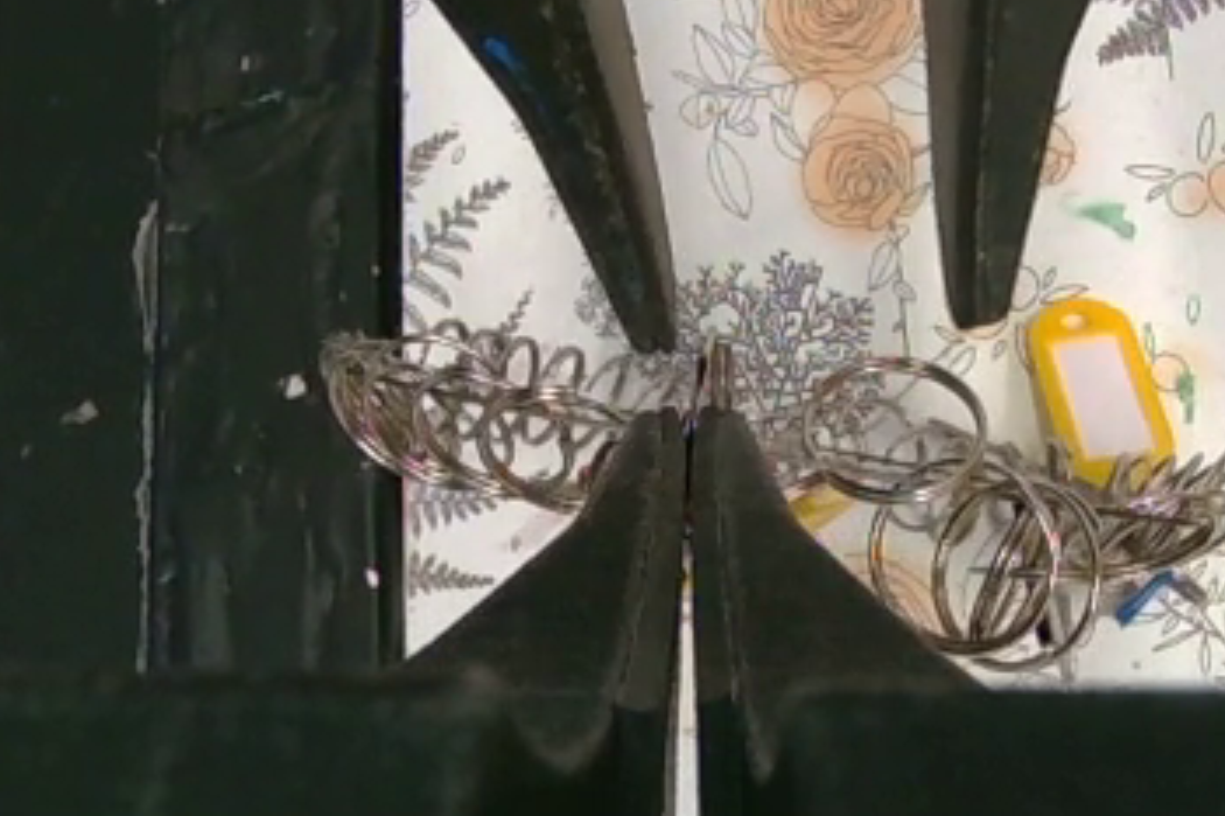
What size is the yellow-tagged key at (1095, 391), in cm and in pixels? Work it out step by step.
Real span ~ 3.5 cm
Edge pixels: (1066, 302), (1118, 459)
Span in the image = sqrt((1118 - 1066)**2 + (459 - 302)**2) = 165 px
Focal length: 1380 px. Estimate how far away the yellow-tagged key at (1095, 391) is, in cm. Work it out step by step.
Depth = focal length * real span / span in the image = 1380 * 3.5 / 165 = 29.3 cm
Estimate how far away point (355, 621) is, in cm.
32.8
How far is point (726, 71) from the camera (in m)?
0.331
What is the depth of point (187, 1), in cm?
37.4
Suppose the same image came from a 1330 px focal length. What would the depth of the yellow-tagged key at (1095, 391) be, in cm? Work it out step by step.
Depth = focal length * real span / span in the image = 1330 * 3.5 / 165 = 28.2 cm
